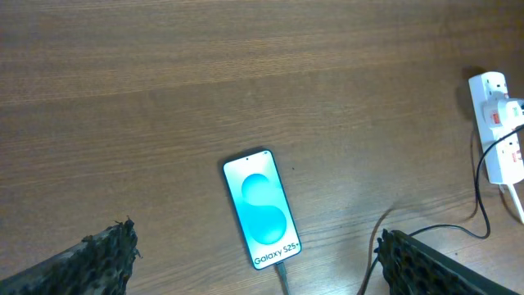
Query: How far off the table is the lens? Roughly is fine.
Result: It's 38cm up.
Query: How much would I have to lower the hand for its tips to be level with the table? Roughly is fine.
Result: I'd estimate 29cm.
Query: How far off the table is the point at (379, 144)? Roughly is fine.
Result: Its height is 0cm.
